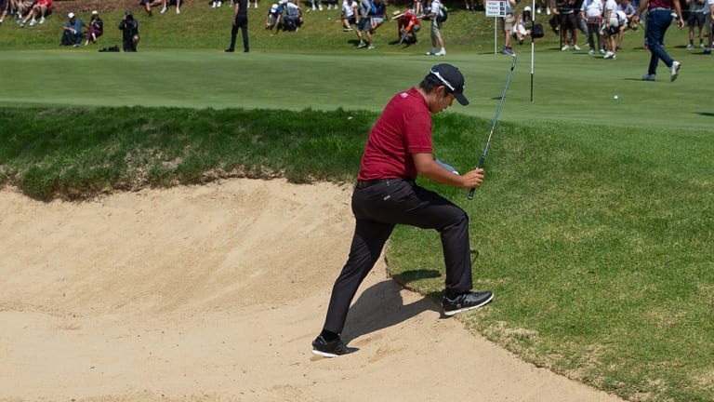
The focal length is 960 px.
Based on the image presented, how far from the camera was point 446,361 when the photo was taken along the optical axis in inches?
299

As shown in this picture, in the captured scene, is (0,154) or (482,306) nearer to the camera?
(482,306)

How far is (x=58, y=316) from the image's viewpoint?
10.9m

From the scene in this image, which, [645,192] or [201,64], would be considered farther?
[201,64]

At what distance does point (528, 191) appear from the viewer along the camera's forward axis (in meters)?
10.9

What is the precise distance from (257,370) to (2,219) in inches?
264

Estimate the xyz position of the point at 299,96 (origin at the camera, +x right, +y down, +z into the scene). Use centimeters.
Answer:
(-109, -200, 1831)

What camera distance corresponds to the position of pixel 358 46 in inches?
1649

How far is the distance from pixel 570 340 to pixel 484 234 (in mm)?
2770

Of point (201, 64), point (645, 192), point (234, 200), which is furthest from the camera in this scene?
point (201, 64)

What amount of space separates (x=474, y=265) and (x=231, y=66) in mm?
16243

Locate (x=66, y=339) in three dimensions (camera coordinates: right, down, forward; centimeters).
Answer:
(-299, 142, 986)

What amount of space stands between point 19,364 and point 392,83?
1287cm

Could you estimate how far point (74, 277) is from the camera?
39.3 feet

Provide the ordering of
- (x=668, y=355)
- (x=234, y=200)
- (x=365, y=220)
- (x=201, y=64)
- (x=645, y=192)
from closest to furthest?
(x=668, y=355) < (x=365, y=220) < (x=645, y=192) < (x=234, y=200) < (x=201, y=64)

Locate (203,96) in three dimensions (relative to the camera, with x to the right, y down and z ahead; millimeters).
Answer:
(-2969, -2018, 18469)

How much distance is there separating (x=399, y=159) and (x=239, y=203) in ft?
16.2

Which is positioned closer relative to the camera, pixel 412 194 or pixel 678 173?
pixel 412 194

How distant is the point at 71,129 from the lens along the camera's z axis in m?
14.3

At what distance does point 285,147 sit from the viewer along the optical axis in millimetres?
12891

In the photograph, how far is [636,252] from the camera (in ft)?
28.9

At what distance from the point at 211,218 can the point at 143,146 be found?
6.01 ft

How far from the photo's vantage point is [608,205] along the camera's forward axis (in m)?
10.1
